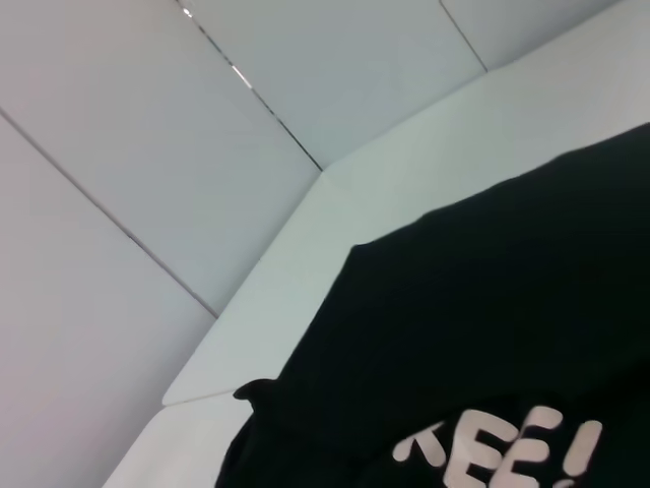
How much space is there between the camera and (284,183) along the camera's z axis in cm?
113.8

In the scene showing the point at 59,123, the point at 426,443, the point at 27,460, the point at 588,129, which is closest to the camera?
the point at 426,443

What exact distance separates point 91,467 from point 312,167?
644 millimetres

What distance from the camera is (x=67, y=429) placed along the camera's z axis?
79.5 cm

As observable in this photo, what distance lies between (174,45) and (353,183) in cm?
39.3

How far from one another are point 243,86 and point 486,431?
0.893 meters

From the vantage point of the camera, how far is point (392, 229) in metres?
0.734

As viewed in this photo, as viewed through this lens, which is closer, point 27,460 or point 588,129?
point 588,129

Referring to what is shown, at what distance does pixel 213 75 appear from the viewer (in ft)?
3.584

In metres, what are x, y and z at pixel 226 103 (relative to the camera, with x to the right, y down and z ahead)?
(-0.185, -0.253, 1.097)

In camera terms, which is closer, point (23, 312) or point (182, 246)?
point (23, 312)

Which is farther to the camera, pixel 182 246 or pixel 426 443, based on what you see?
pixel 182 246

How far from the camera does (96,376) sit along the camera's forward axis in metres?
0.835

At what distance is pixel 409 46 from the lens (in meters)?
0.963

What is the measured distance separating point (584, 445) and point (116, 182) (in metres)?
0.782

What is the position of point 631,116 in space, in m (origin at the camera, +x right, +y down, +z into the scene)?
(0.265, -0.114, 0.548)

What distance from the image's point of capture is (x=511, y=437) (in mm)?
357

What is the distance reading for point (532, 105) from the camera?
72.4 centimetres

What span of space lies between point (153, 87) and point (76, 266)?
0.330 meters

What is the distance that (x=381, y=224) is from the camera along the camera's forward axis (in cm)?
77.7

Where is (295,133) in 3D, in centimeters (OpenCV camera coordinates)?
(-6.8, -21.2, 116.4)

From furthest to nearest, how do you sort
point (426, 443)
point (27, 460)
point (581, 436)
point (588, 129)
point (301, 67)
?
1. point (301, 67)
2. point (27, 460)
3. point (588, 129)
4. point (426, 443)
5. point (581, 436)

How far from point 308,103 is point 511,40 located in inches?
14.68
